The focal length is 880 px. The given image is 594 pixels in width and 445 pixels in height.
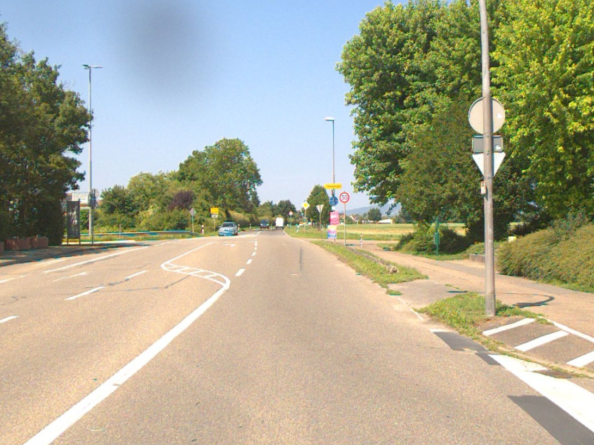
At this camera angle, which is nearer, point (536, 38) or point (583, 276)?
point (583, 276)

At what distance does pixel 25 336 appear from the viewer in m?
11.9

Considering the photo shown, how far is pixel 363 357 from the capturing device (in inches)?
401

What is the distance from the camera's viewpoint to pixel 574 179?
3894 centimetres

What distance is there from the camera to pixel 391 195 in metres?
51.3

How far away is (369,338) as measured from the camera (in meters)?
12.1

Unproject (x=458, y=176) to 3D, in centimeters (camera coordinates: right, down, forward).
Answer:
(745, -201, 4025)

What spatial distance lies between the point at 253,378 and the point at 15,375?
7.88ft

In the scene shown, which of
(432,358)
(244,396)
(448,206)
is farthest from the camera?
(448,206)

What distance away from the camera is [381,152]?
168 ft

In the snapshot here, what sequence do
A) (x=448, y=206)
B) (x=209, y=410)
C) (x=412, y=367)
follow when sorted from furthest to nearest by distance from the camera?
(x=448, y=206)
(x=412, y=367)
(x=209, y=410)

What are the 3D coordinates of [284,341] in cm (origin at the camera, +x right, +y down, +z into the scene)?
(-16, 148, 1143)

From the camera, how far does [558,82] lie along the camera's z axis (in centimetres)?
3643

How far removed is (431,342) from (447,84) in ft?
122

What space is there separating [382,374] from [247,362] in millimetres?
1489

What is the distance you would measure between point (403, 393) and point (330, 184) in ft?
166

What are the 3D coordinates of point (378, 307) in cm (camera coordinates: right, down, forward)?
(145, 146, 1574)

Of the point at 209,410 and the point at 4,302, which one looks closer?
the point at 209,410

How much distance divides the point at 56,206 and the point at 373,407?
50.6 meters

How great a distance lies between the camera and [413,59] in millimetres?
50622

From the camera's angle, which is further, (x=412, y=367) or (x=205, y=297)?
(x=205, y=297)

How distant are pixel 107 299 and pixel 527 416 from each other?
11727 mm

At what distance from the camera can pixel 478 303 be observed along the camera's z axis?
50.3ft
